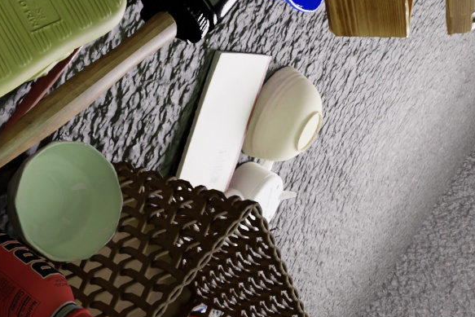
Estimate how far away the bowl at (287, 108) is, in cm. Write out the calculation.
Opposite edges: (298, 70), (265, 160)
Actual size: about 14.5 cm
Apparent size = sqrt((298 - 265)^2 + (160 - 70)^2) = 96 px
Focal length: about 750 px
Distance from the camera = focal length * actual size / apparent size = 750 * 14.5 / 96 = 113.3 cm
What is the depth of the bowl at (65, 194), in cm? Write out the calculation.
Opposite edges: (65, 140), (65, 262)
Actual size: about 12.0 cm
Apparent size = 262 - 140 = 122 px
Distance from the camera = focal length * actual size / apparent size = 750 * 12.0 / 122 = 73.8 cm
